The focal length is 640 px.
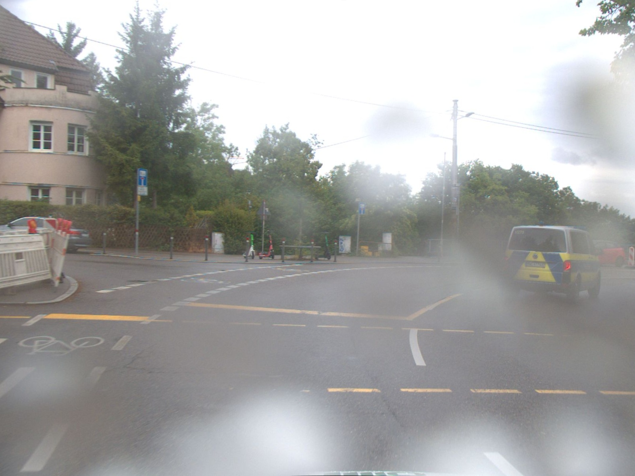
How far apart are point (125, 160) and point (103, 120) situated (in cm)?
406

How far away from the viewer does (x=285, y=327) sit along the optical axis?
10.1 metres

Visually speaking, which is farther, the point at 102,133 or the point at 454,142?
the point at 454,142

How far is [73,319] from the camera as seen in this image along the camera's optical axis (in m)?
10.2

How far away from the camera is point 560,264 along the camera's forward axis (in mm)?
16122

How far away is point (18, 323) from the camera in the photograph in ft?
31.9

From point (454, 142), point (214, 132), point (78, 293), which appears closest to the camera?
point (78, 293)

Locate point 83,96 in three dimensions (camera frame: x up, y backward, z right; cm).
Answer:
(702, -3382, -1218)

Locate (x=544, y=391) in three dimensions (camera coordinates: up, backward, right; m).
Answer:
(-1.52, -6.59, 2.36)

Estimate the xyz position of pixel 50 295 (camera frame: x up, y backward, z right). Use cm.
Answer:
(-105, -1247, -510)

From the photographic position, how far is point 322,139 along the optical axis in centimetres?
2982

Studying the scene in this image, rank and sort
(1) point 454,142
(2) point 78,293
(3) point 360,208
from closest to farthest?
(2) point 78,293, (3) point 360,208, (1) point 454,142

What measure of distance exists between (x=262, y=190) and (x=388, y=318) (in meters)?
40.7

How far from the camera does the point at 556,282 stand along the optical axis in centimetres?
1596

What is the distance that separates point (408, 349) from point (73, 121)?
1150 inches

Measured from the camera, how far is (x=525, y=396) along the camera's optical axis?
627cm

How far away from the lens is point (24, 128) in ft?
108

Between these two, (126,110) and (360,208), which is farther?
(360,208)

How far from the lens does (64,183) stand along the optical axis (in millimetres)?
33337

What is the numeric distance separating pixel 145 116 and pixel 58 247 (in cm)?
2009

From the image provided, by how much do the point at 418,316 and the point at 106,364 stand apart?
22.0 feet

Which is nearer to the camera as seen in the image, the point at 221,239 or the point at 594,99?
the point at 594,99

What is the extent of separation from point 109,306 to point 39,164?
2418cm
